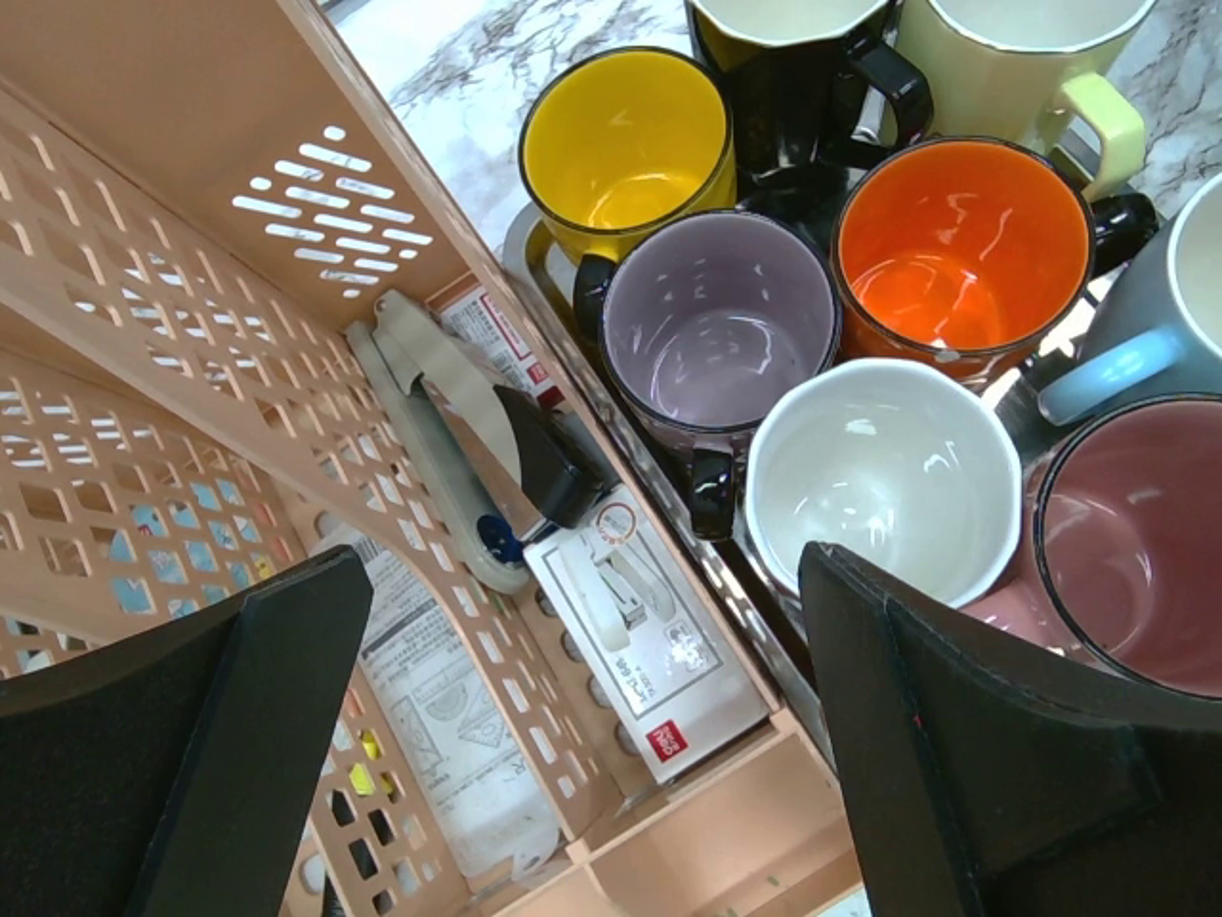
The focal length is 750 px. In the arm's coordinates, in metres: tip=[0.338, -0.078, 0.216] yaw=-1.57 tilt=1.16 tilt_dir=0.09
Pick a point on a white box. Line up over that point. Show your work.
White box: pixel (680, 688)
Spot straight below the gripper: (676, 621)
Error right in the image ≈ 0.002 m
Error up in the image ≈ -0.026 m
Image right, in the arm's axes = (cos(yaw), sin(yaw)) = (cos(-1.57), sin(-1.57)) = (0.001, -1.000)
Image up, in the arm's axes = (-sin(yaw), cos(yaw)) = (1.000, 0.001)
Move = error right · image right + error up · image up = 0.002 · (0.001, -1.000) + (-0.026) · (1.000, 0.001) = (-0.026, -0.002) m
Goal = tip + move = (0.338, -0.078) + (-0.026, -0.002) = (0.312, -0.080) m
Distance to move = √((-0.026)² + (-0.002)²) = 0.026 m
Lined up already (within 0.02 m)? 0.026 ≥ 0.02, so no
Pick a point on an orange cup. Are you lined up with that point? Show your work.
Orange cup: pixel (965, 243)
Spot straight below the gripper: (676, 621)
Error right in the image ≈ 0.129 m
Error up in the image ≈ 0.156 m
Image right, in the arm's axes = (cos(yaw), sin(yaw)) = (cos(-1.57), sin(-1.57)) = (0.001, -1.000)
Image up, in the arm's axes = (-sin(yaw), cos(yaw)) = (1.000, 0.001)
Move = error right · image right + error up · image up = 0.129 · (0.001, -1.000) + 0.156 · (1.000, 0.001) = (0.156, -0.129) m
Goal = tip + move = (0.338, -0.078) + (0.156, -0.129) = (0.494, -0.207) m
Distance to move = √(0.156² + (-0.129)²) = 0.202 m
Lined up (within 0.02 m)? 0.202 ≥ 0.02, so no
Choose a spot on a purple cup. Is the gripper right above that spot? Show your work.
Purple cup: pixel (722, 306)
Spot straight below the gripper: (676, 621)
Error right in the image ≈ 0.025 m
Error up in the image ≈ 0.142 m
Image right, in the arm's axes = (cos(yaw), sin(yaw)) = (cos(-1.57), sin(-1.57)) = (0.001, -1.000)
Image up, in the arm's axes = (-sin(yaw), cos(yaw)) = (1.000, 0.001)
Move = error right · image right + error up · image up = 0.025 · (0.001, -1.000) + 0.142 · (1.000, 0.001) = (0.142, -0.025) m
Goal = tip + move = (0.338, -0.078) + (0.142, -0.025) = (0.480, -0.103) m
Distance to move = √(0.142² + (-0.025)²) = 0.144 m
Lined up (within 0.02 m)? 0.144 ≥ 0.02, so no
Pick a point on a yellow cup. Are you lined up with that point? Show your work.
Yellow cup: pixel (625, 151)
Spot straight below the gripper: (676, 621)
Error right in the image ≈ -0.018 m
Error up in the image ≈ 0.222 m
Image right, in the arm's axes = (cos(yaw), sin(yaw)) = (cos(-1.57), sin(-1.57)) = (0.001, -1.000)
Image up, in the arm's axes = (-sin(yaw), cos(yaw)) = (1.000, 0.001)
Move = error right · image right + error up · image up = -0.018 · (0.001, -1.000) + 0.222 · (1.000, 0.001) = (0.222, 0.018) m
Goal = tip + move = (0.338, -0.078) + (0.222, 0.018) = (0.560, -0.060) m
Distance to move = √(0.222² + 0.018²) = 0.223 m
Lined up (within 0.02 m)? 0.223 ≥ 0.02, so no
